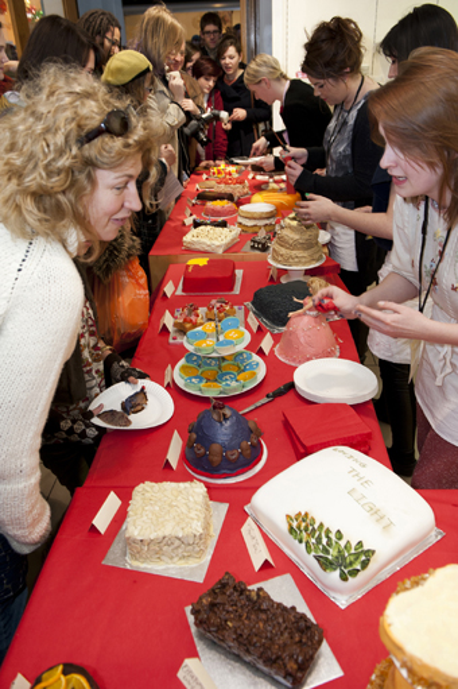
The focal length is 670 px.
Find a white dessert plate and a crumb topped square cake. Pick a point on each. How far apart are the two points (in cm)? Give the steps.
White dessert plate: at (222, 394), depth ≈ 187.5 cm
Crumb topped square cake: at (169, 523), depth ≈ 137.0 cm
Difference in the image plane ≈ 25.2 cm
Depth difference = 187.5 - 137.0 = 50.5 cm
Distance = sqrt(difference in the image plane^2 + depth difference^2) = sqrt(25.2^2 + 50.5^2) = 56.4 cm
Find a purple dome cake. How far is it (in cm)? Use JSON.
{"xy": [222, 442], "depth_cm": 156.8}
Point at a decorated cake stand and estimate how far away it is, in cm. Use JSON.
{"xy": [294, 270], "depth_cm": 263.0}
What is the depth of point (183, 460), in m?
1.656
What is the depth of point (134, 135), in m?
1.463
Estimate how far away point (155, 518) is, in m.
1.387
